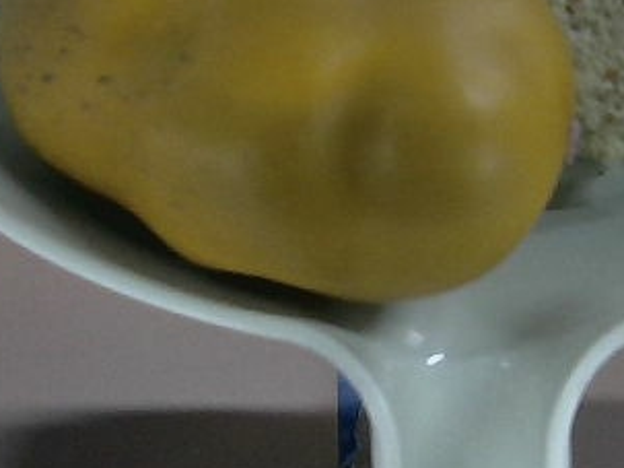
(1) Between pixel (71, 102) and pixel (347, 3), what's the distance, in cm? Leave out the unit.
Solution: 4.6
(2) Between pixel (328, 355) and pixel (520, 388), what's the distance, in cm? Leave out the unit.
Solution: 3.0
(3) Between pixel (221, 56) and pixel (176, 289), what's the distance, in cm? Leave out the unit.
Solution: 4.2
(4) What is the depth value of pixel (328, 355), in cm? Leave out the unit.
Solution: 15.0
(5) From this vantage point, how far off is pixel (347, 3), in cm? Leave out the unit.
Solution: 13.8
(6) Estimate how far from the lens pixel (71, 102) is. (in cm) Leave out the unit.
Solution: 15.2
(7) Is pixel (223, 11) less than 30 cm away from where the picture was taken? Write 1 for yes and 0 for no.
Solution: 1
